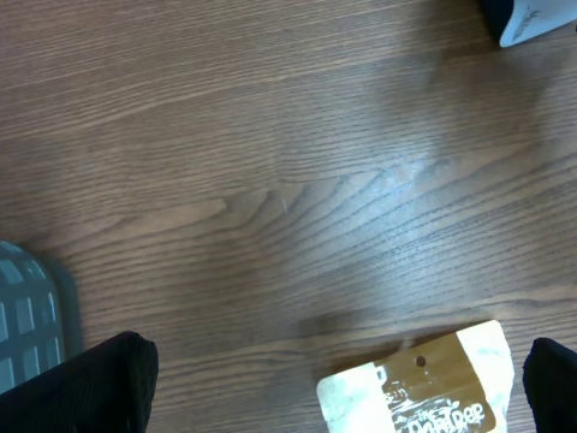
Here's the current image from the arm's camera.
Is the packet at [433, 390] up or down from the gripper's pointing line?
The gripper should go down.
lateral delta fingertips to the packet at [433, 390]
My estimate is 6.8 centimetres right.
